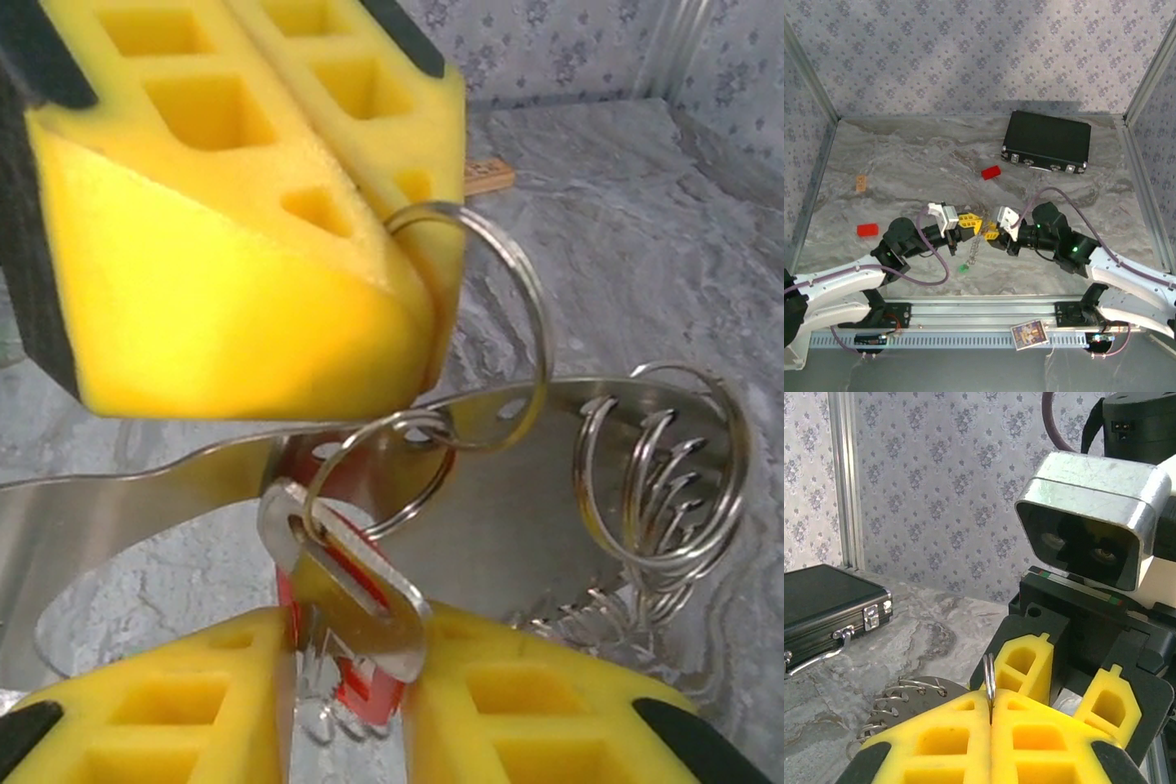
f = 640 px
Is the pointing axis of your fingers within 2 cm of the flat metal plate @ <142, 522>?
no

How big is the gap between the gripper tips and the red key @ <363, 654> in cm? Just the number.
0.9

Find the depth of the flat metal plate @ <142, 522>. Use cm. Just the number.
10.7

